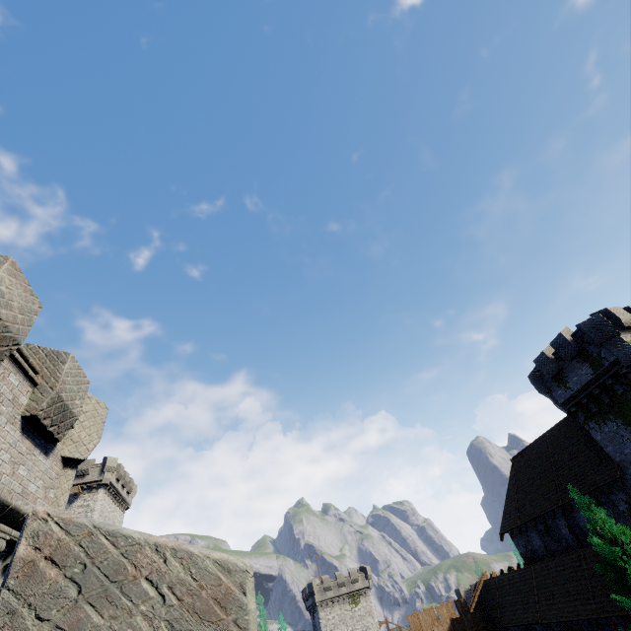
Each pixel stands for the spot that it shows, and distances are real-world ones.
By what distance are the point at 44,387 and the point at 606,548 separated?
25350 mm

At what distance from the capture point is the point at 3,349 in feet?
19.9

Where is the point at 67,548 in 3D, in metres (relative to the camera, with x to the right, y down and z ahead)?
(-1.34, 1.26, 1.71)

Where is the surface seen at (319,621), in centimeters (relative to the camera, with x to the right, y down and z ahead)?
(74, 5106, 5262)

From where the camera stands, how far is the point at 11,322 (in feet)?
20.1

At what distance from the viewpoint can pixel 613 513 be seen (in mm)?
22203

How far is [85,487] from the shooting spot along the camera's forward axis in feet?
128

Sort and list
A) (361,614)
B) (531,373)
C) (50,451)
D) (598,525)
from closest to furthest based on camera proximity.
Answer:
(50,451) → (598,525) → (531,373) → (361,614)

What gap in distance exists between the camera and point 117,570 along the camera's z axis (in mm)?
1673

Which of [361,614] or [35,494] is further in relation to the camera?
[361,614]

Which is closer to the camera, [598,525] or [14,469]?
[14,469]

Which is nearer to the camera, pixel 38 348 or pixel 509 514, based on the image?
pixel 38 348

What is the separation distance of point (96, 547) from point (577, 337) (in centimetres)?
2944

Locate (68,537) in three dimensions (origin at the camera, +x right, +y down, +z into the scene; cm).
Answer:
(-137, 123, 175)

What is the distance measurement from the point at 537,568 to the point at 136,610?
3712cm

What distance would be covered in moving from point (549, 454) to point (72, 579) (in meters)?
36.7

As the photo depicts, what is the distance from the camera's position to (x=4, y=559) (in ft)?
22.1

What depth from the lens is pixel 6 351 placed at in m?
6.12

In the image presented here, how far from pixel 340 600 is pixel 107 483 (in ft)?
145

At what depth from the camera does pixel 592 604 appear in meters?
20.8

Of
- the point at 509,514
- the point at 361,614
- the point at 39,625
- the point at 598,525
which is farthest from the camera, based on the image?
the point at 361,614

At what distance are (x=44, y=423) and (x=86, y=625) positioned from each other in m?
7.92

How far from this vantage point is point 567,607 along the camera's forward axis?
22500mm
